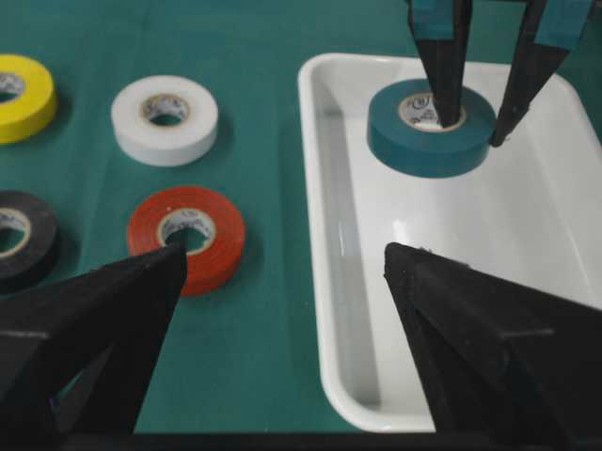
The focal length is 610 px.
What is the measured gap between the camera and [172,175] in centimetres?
42.9

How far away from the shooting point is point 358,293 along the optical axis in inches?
15.38

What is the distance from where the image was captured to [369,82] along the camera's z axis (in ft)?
1.549

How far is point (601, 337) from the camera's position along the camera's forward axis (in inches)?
3.32

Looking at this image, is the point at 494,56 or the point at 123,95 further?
the point at 494,56

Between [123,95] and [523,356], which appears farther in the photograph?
[123,95]

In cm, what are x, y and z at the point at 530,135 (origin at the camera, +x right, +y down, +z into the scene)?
(19.1, -8.1, 50.1)

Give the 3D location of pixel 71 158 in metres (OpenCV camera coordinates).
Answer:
(-0.159, -0.054, 0.427)

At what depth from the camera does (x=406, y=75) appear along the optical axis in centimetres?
47.1

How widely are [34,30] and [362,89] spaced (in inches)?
10.74

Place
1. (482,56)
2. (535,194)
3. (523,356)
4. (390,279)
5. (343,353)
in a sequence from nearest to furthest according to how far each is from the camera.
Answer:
1. (523,356)
2. (390,279)
3. (343,353)
4. (535,194)
5. (482,56)

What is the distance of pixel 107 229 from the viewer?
396 mm

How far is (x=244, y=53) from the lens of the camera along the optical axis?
1.693ft

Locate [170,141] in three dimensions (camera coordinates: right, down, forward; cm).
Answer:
(-8.8, -6.5, 42.3)

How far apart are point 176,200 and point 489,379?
1.065 ft

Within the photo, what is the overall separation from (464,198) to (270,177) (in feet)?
0.472

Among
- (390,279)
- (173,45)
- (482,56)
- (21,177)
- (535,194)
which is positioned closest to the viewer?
(390,279)

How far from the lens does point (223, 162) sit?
0.442 meters

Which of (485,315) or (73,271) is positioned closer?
(485,315)

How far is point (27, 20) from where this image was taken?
19.92 inches

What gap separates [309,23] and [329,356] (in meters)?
0.346

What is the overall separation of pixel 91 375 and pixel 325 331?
0.212m

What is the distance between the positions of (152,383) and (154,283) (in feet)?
0.749
